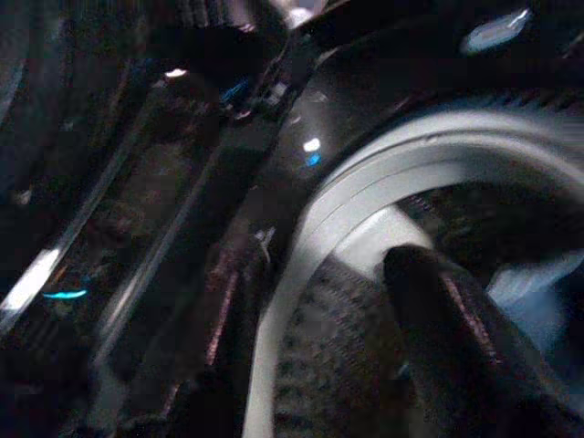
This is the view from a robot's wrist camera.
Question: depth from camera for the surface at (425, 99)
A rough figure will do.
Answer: 13 inches

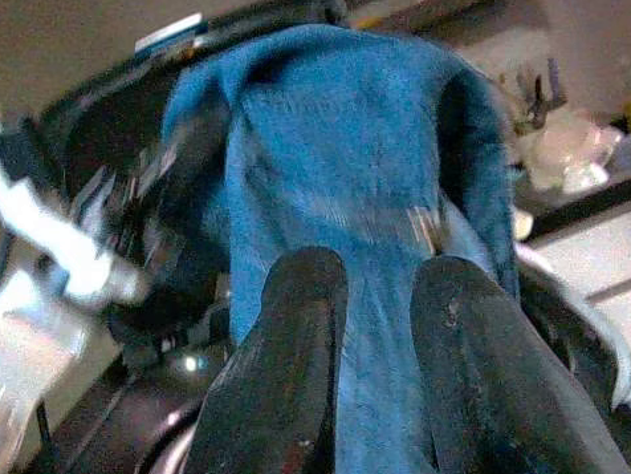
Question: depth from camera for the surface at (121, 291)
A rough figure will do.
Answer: 11 inches

